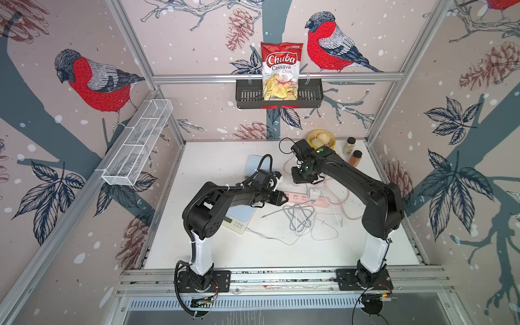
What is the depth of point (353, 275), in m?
0.753
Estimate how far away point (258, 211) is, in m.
0.932
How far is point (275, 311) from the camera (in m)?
0.695
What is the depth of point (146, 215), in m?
0.917
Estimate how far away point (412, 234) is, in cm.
90.9
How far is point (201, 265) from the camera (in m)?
0.605
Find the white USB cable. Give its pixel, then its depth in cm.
(312, 229), 87.1 cm
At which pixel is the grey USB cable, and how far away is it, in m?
(302, 213), 0.920 m
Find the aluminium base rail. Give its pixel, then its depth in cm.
(406, 279), 76.1 cm
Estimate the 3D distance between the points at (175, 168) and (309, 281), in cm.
91.9
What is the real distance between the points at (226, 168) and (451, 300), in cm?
107.3
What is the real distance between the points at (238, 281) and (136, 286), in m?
0.390
